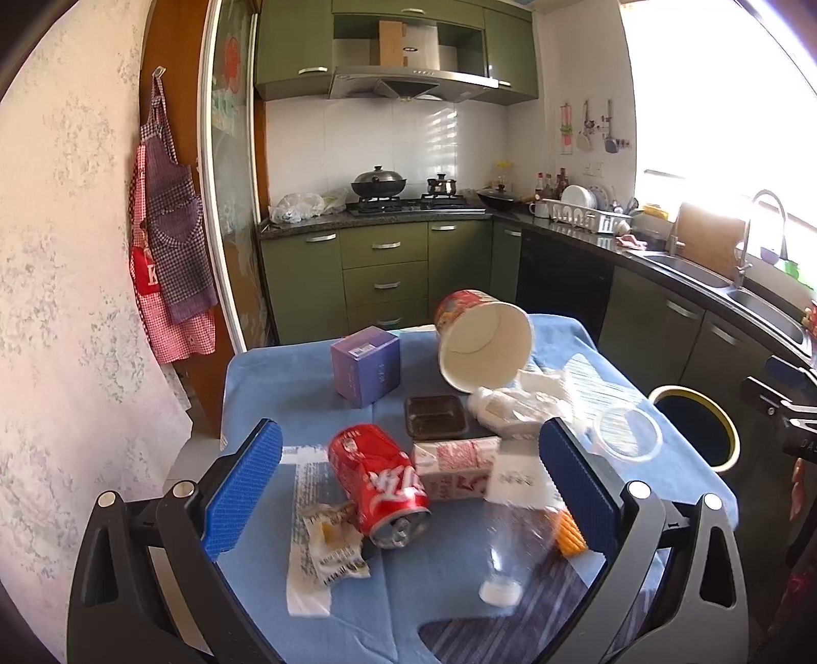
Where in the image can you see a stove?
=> column 409, row 202
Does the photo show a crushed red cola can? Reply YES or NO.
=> YES
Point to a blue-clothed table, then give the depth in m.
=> column 285, row 378, 0.462 metres
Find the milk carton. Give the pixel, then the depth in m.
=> column 455, row 468, 0.260 metres
